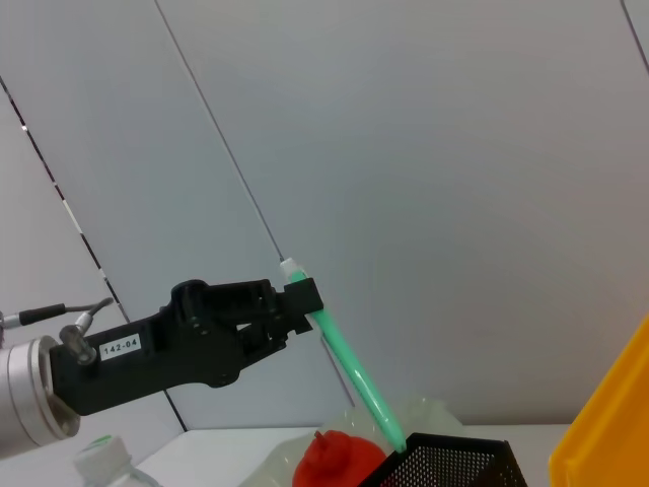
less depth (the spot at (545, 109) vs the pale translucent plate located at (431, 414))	the spot at (545, 109)
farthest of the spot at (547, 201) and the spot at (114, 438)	the spot at (547, 201)
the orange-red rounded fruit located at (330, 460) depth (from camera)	19.9 inches
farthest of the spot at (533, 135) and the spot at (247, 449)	the spot at (247, 449)
